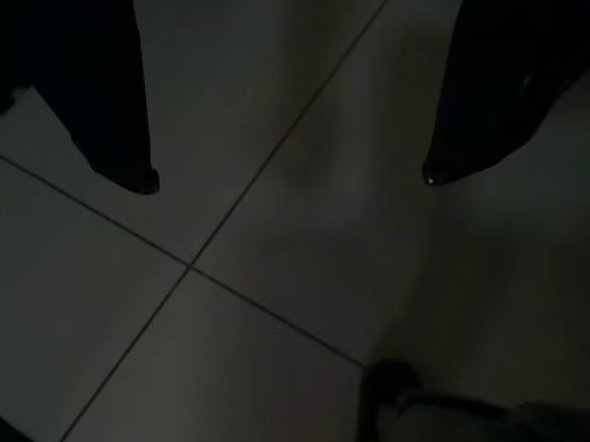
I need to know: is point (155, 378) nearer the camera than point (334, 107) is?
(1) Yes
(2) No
1
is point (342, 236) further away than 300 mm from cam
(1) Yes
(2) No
1
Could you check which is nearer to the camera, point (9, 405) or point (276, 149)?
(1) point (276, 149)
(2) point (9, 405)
2
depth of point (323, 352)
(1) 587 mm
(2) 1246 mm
1
